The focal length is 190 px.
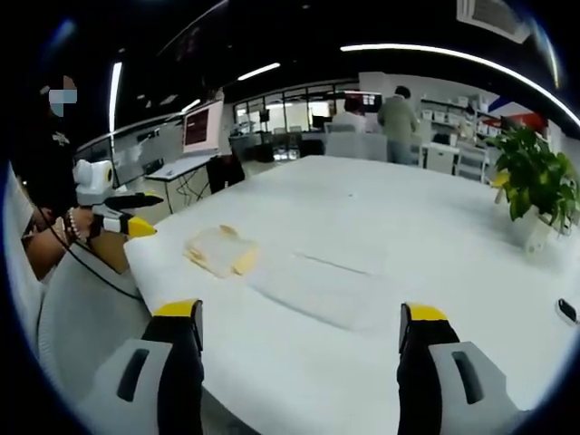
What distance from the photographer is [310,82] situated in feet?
15.560

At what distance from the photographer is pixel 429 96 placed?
11.463ft

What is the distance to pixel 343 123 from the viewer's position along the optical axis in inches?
83.92

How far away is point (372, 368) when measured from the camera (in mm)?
159

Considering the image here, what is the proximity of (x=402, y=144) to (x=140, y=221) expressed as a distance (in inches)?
102.59

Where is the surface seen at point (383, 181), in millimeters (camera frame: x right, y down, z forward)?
(344, -155, 703)

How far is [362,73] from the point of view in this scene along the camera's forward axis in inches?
170.99

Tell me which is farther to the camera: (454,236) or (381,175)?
(381,175)

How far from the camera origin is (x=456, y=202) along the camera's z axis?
504 mm

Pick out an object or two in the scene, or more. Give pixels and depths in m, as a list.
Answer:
- container (219, 250): 0.385 m

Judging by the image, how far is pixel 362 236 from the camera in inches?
15.63

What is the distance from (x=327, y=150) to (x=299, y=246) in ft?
4.024

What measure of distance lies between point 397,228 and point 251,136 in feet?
17.783

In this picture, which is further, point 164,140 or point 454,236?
point 164,140

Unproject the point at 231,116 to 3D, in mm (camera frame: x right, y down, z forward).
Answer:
(-2211, -3482, 5483)

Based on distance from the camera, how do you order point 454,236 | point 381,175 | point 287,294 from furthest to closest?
point 381,175
point 454,236
point 287,294

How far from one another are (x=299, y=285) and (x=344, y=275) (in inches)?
3.04

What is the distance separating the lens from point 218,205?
2.019 ft
